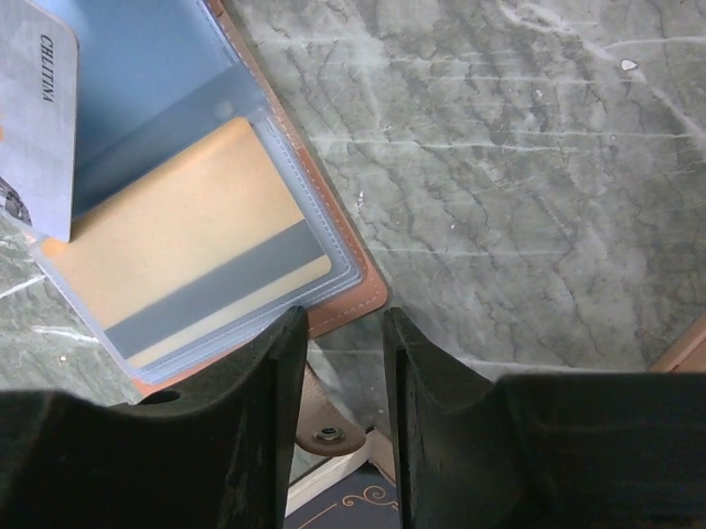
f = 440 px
[INFO] the thin pale credit card at [206, 239] lateral side relative to the gripper: left
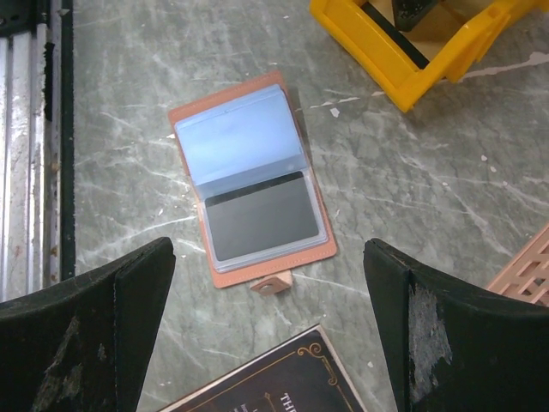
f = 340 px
[INFO] the card holder at [262, 212] lateral side relative to the gripper: left
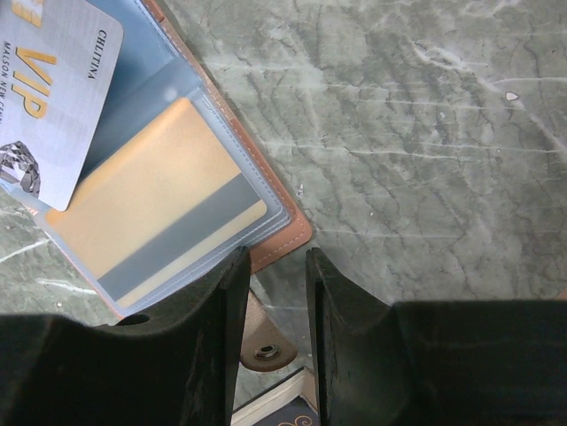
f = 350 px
[INFO] the card holder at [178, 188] lateral side relative to the gripper: left
